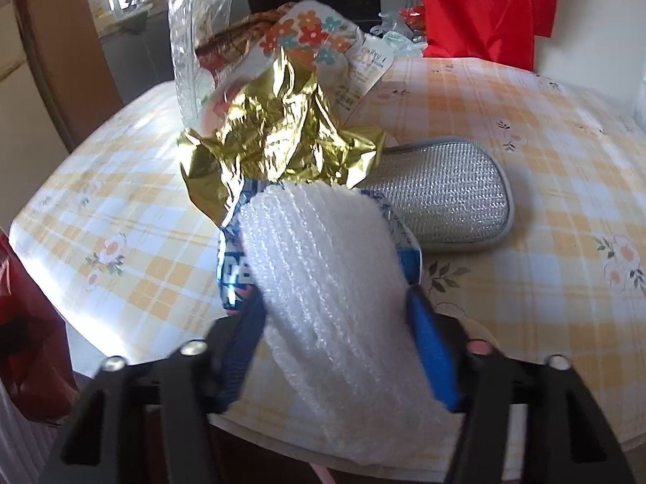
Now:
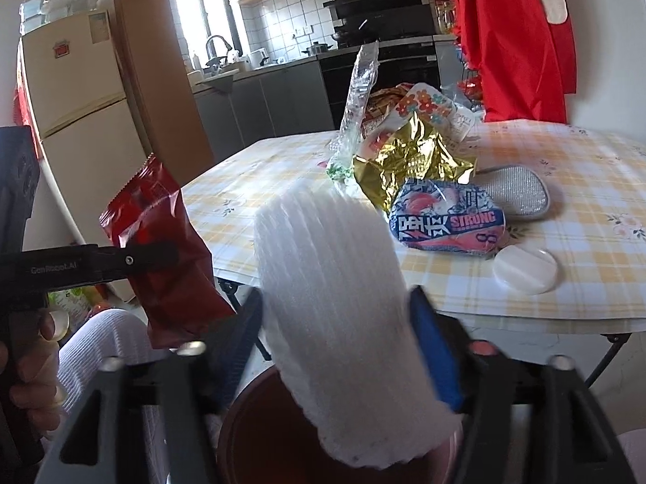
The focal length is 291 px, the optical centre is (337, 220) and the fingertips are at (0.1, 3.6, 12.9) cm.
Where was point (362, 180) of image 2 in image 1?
[192, 174]
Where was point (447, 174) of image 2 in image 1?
[329, 160]
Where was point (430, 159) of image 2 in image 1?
[299, 133]
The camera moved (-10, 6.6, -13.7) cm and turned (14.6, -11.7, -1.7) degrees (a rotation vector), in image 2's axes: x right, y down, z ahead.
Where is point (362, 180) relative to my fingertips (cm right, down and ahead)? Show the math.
Match in image 1: (192, 174)
Lens distortion: too large to triangulate
Depth by eye ~ 36.1 cm
Right of the camera = (x - centre x) * depth / focal length = (362 - 337) * 36.1 / 291 = 3.1 cm
Down from the camera = (y - centre y) * depth / focal length = (180 - 220) * 36.1 / 291 = -5.0 cm
From the fingertips = (right, down, depth) - fingertips = (3.1, -5.0, 36.1) - (0.1, 3.6, 12.9) = (3.0, -8.6, 23.2) cm
Between the fingers? no
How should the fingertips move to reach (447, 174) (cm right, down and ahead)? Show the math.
Match in image 1: (329, 160)
Lens distortion: small
With the camera's turn undone = (329, 160) rotated by (-14.6, 11.7, 1.7) degrees = (390, 236)
Shift in y = 236 - 174 = 62 px
Pixels from centre = 236 - 220 = 16 px
Depth = (focal length * move down - pixels from centre * move ahead) / shift = (291 * 6.6 - 16 * (-13.7)) / 62 = (1920.6 - (-219.2)) / 62 = 2139.8 / 62 = 34.5 cm
Right of the camera ~ 13.9 cm
Down from the camera ~ -5.8 cm
From the fingertips = (right, down, depth) - fingertips = (13.9, -5.8, 34.5) - (0.1, 3.6, 12.9) = (13.8, -9.4, 21.6) cm
Between the fingers? no
